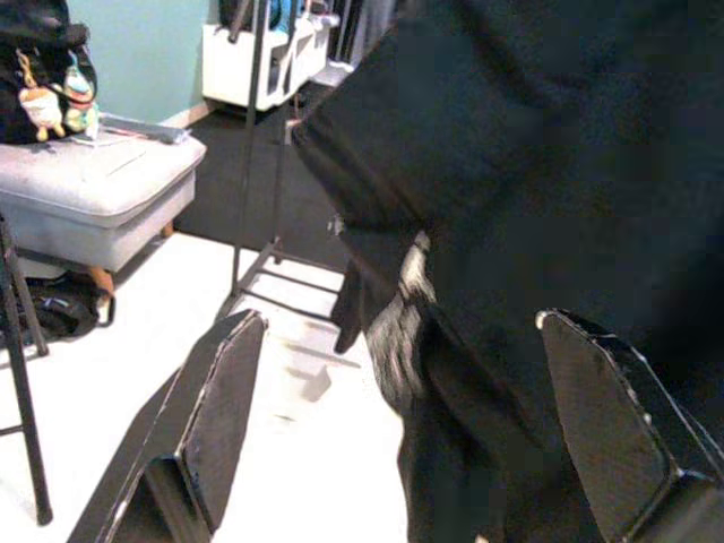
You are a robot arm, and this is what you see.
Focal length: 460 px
Q: Distance from the grey stool @ <89, 186> to the spot at pixel <681, 479>, in inches? No need to be exact. Write numbers in words.
A: Forty-five inches.
Q: Compare the depth of the spot at pixel <681, 479> and the grey stool @ <89, 186>; which is closer to the camera?
A: The spot at pixel <681, 479>.
Q: Work out how far the spot at pixel <171, 190> is from the camera's viewpoint. Give it in inches. No need to be exact. Write numbers in words.
A: Forty-nine inches.
Q: Tell me how far into the scene the spot at pixel <102, 214> sits, measured from the camera. Give it in inches. No need to be exact. Write numbers in words.
A: Thirty-nine inches.
Q: Find the distance between the spot at pixel <115, 233> and the camera. Give it in inches. No need to be exact. Write numbers in words.
A: Forty-one inches.
Q: Need depth of the spot at pixel <227, 471> from the camera. Give it in inches. No need to be exact. Write numbers in words.
A: Three inches.
Q: How long would a straight line from the spot at pixel <690, 446> to the spot at pixel <102, 214> be, in inches? No need to be exact. Write numbers in words.
A: Forty-four inches.
Q: At what distance from the camera does the spot at pixel <690, 446> appear, in inches? No need to be exact. Write numbers in words.
A: Three inches.
